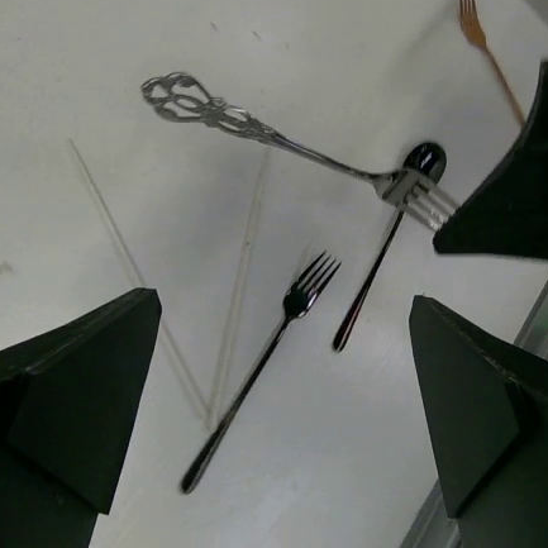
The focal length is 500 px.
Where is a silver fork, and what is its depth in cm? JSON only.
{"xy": [308, 287], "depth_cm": 41.4}
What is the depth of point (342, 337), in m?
0.420
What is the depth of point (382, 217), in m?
0.449
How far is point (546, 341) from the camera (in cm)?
49.3
